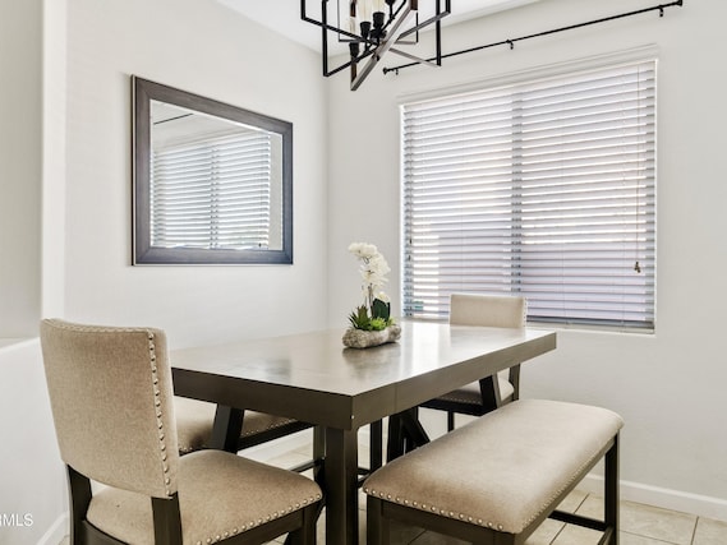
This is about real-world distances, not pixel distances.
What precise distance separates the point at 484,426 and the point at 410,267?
5.83 feet

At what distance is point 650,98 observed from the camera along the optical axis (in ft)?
9.45

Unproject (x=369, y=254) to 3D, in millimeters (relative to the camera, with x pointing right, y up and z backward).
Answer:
(23, 65, -2109)

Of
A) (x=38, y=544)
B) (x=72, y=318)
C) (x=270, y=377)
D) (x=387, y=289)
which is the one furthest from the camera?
(x=387, y=289)

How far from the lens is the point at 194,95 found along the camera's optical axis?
117 inches

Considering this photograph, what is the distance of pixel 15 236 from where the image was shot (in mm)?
2063

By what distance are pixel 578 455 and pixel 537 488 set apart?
384 mm

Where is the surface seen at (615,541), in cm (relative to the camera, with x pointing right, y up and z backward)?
(96, -103, -224)

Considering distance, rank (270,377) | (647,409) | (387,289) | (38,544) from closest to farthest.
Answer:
(270,377) < (38,544) < (647,409) < (387,289)

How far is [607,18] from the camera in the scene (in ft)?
9.47

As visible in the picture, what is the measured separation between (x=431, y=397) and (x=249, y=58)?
249 centimetres

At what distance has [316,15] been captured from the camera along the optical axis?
10.6 ft

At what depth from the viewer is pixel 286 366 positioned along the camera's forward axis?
5.42 feet

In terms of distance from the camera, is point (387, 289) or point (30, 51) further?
point (387, 289)

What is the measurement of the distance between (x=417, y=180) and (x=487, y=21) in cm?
98

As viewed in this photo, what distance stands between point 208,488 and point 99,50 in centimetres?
203

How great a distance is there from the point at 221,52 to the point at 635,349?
2.65 m

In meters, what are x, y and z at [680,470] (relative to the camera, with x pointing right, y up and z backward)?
(1.51, -0.94, -2.79)

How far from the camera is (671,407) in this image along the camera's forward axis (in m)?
2.80

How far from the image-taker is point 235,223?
3.23 metres

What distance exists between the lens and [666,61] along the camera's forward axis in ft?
9.19

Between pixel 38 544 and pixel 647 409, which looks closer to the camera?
pixel 38 544

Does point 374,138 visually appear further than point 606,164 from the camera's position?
Yes
